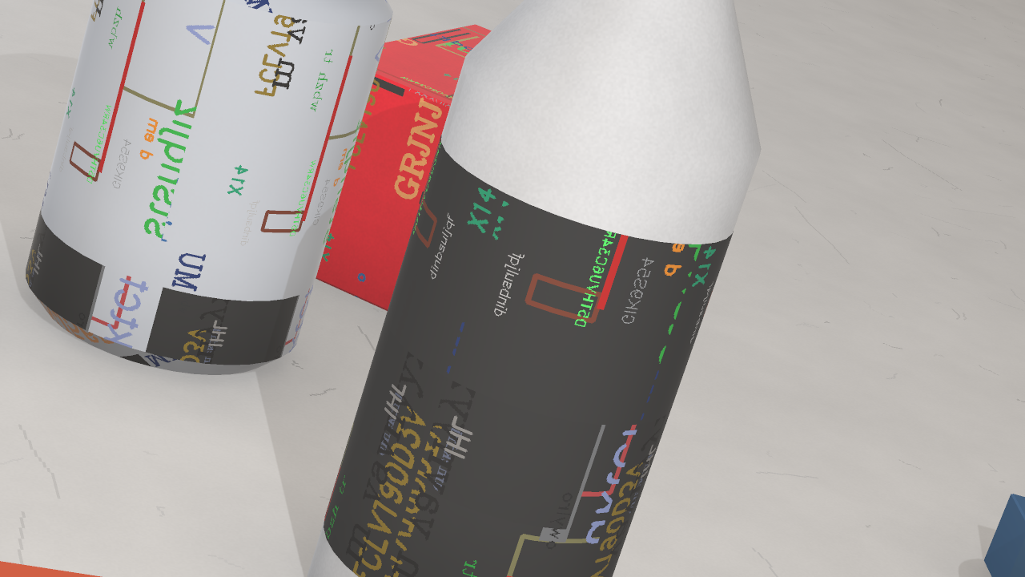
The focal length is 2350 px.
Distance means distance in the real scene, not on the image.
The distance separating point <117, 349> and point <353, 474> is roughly 0.128 metres.
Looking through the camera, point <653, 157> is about 0.472 metres away.
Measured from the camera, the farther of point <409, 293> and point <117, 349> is point <117, 349>.
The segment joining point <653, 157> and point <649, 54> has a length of 0.021 metres.
